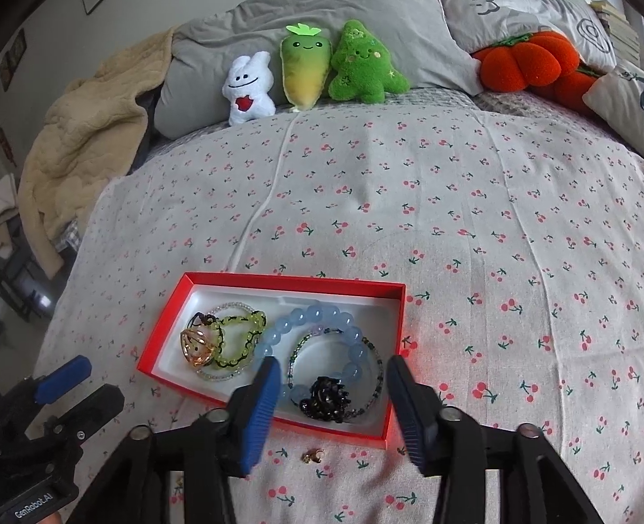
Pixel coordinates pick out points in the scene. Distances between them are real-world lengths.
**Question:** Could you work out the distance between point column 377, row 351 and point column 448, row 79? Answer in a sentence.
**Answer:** From point column 377, row 351 to point column 448, row 79 it is 679 millimetres.

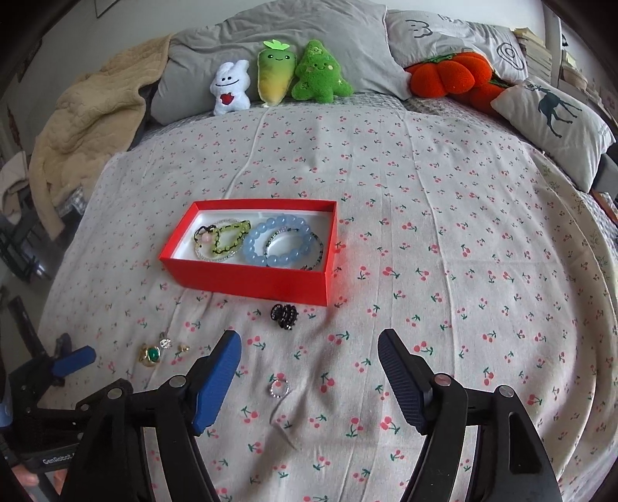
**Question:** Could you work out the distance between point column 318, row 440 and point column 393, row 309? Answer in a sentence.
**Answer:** From point column 318, row 440 to point column 393, row 309 it is 137 millimetres.

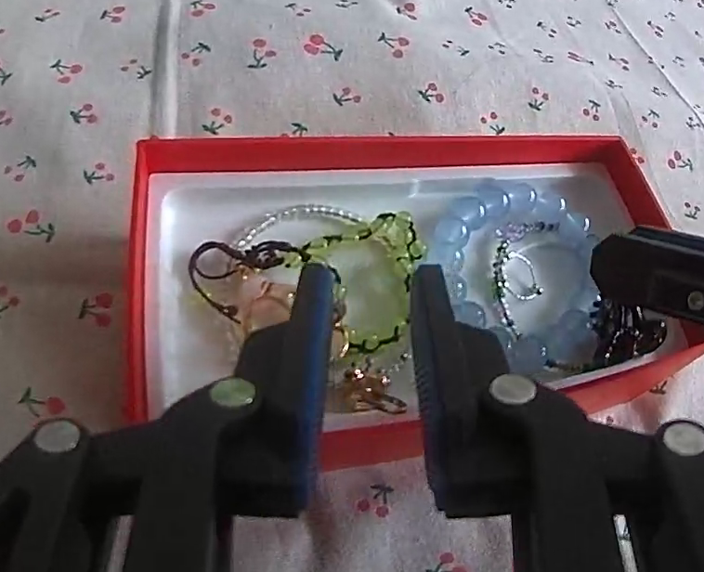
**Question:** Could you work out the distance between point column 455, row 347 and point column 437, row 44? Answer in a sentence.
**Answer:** From point column 455, row 347 to point column 437, row 44 it is 211 millimetres.

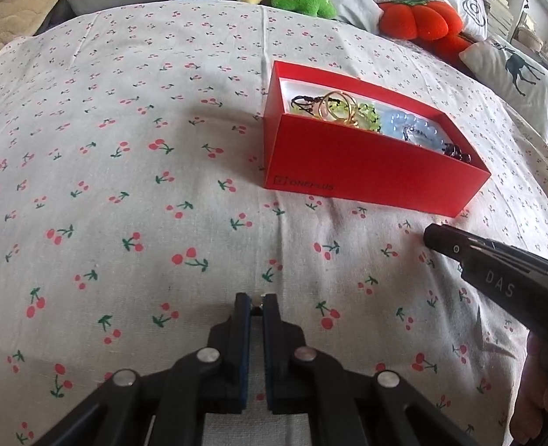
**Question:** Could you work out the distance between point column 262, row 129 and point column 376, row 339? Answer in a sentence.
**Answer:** From point column 262, row 129 to point column 376, row 339 it is 173 millimetres.

